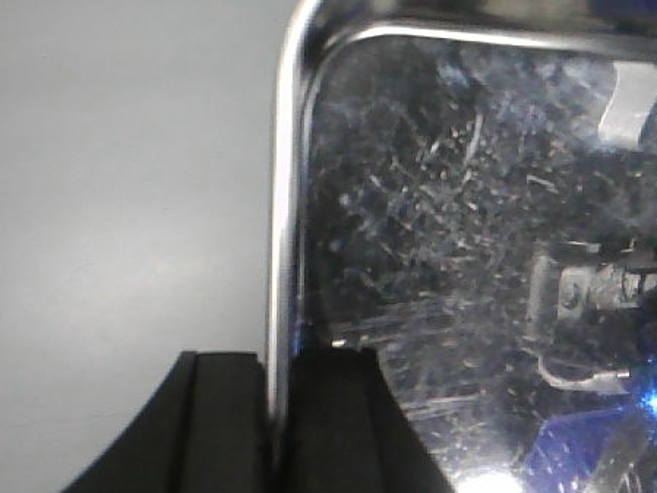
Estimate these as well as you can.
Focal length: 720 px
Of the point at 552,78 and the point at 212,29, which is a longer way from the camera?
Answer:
The point at 212,29.
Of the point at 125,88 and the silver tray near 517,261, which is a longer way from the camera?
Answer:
The point at 125,88.
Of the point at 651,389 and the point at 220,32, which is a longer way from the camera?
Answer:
The point at 220,32.
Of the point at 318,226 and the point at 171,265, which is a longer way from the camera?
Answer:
The point at 171,265.
